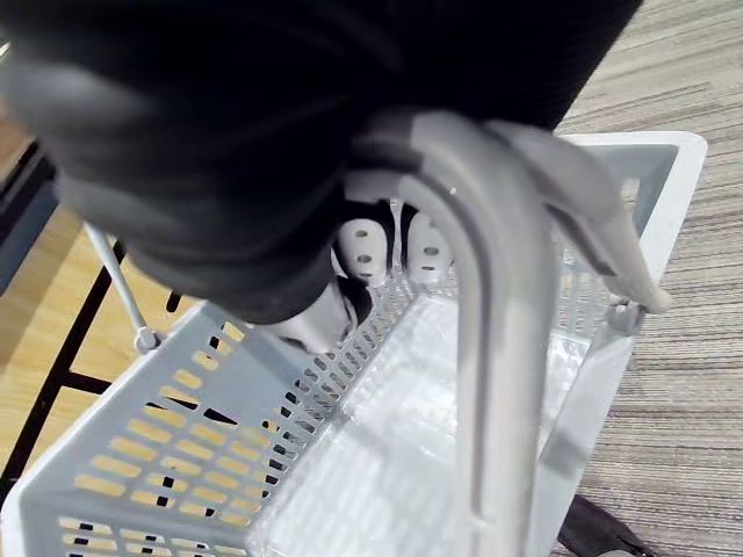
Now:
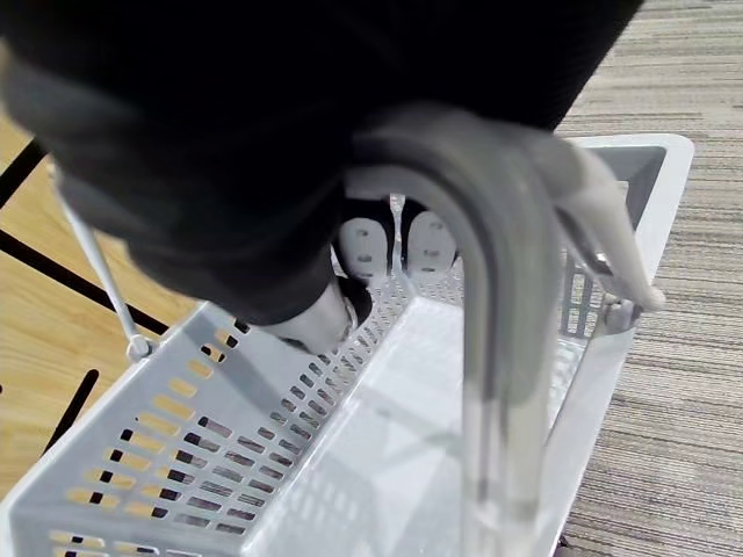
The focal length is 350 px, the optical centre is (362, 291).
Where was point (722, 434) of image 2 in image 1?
out of view
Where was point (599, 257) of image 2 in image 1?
on the gripper
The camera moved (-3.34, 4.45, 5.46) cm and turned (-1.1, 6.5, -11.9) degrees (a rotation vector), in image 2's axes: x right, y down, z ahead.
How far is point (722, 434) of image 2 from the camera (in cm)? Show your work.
Match in image 1: out of view, so can't triangulate
Depth ≈ 49.2 cm
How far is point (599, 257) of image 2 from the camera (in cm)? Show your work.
Match in image 1: it moves with the camera, so can't triangulate
Depth ≈ 10.0 cm
